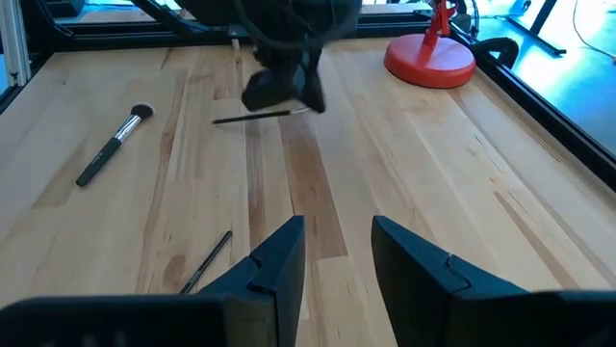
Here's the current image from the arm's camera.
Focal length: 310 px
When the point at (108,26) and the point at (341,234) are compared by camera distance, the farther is the point at (108,26).
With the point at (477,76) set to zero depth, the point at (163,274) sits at -256 mm.
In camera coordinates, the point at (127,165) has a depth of 355 mm.
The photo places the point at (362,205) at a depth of 328 mm.
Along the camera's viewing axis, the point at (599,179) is 365 mm out.
